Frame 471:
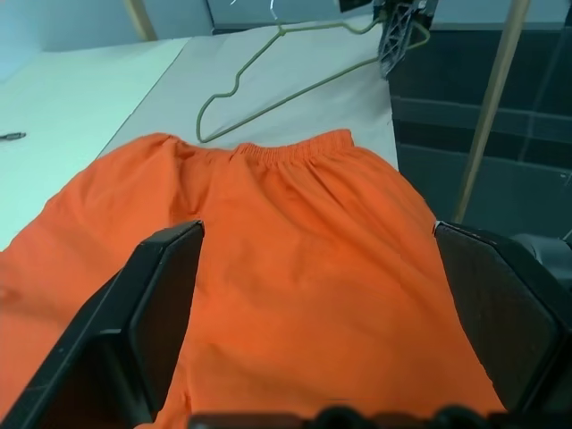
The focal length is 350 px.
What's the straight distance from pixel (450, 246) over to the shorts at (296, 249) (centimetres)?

roughly 21 centimeters

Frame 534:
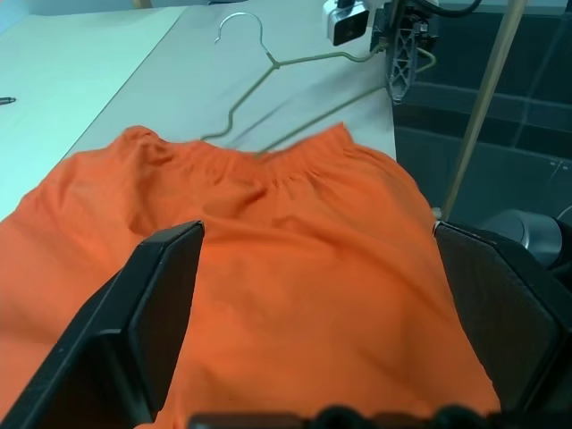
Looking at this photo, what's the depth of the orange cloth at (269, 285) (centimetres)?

roughly 26 centimeters

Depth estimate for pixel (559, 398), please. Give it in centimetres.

roughly 6 centimeters

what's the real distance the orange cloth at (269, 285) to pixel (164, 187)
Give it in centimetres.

roughly 15 centimeters

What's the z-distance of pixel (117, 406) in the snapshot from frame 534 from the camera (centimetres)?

roughly 6 centimeters

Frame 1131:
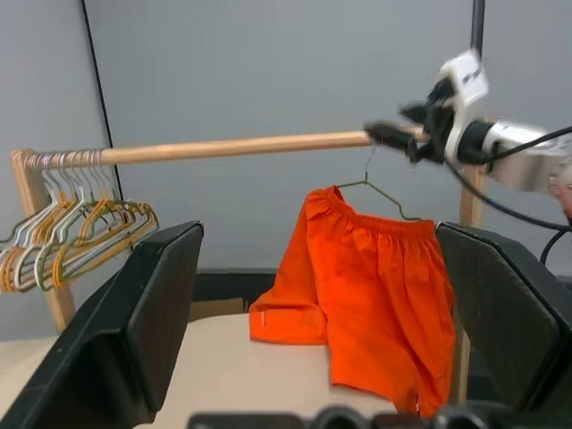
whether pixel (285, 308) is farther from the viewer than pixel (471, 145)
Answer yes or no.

yes

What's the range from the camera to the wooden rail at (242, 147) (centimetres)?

roughly 62 centimeters

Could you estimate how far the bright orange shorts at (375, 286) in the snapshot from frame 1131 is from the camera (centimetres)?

roughly 59 centimeters

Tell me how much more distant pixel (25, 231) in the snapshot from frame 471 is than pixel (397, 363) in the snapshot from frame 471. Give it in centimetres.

roughly 15 centimeters

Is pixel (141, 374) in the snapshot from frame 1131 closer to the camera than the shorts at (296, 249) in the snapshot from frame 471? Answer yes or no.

yes

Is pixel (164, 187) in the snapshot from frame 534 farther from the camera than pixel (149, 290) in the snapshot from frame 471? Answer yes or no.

yes

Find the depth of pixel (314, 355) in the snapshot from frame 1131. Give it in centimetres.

roughly 53 centimeters

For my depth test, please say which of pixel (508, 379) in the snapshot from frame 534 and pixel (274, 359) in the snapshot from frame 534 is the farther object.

pixel (274, 359) in the snapshot from frame 534

